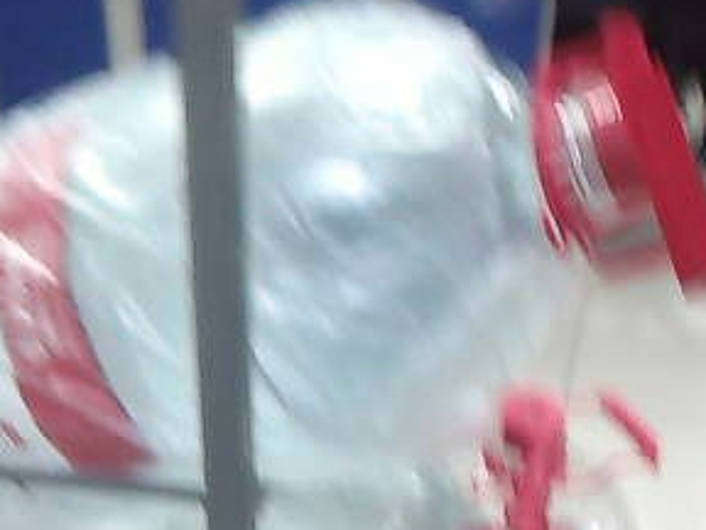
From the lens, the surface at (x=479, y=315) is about 0.498 meters away.
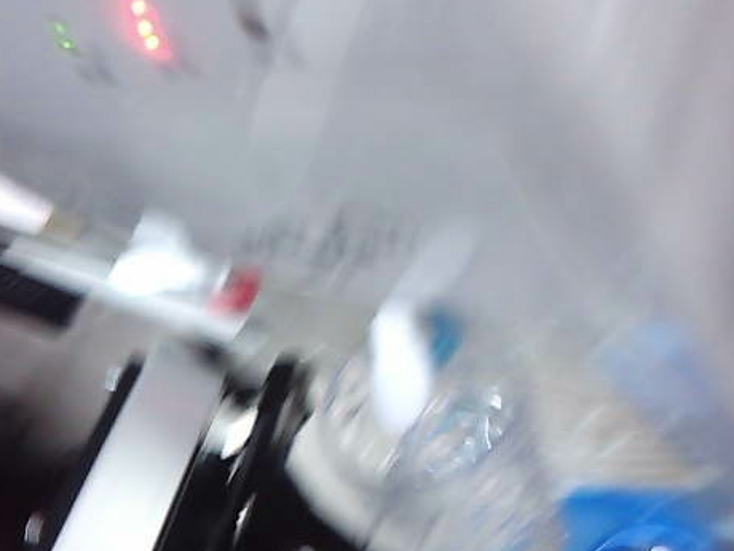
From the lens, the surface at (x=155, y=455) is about 0.184 meters away.
